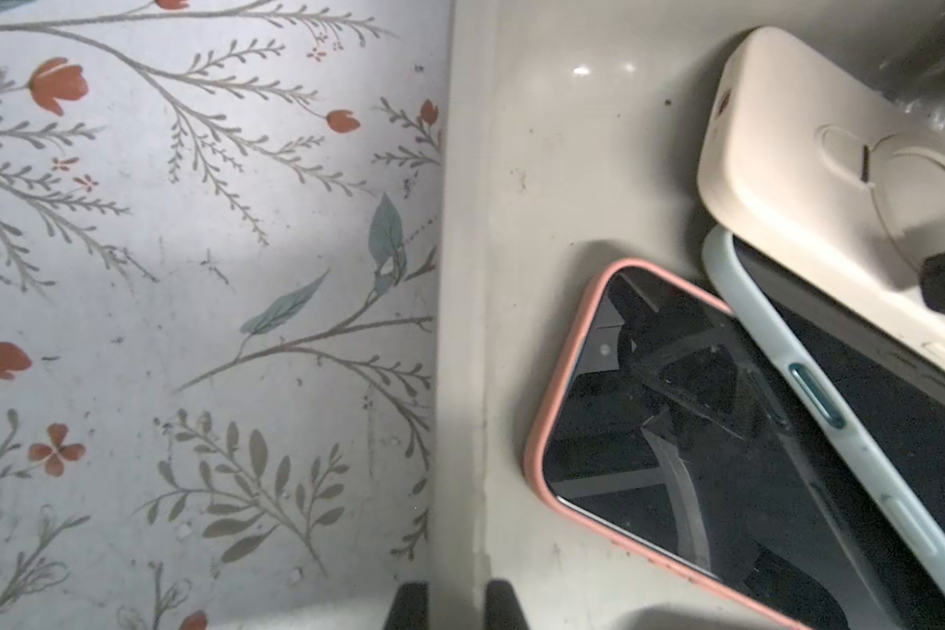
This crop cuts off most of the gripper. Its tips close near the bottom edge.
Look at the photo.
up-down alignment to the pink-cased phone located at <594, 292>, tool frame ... up: 3.5 cm
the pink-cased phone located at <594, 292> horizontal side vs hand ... right
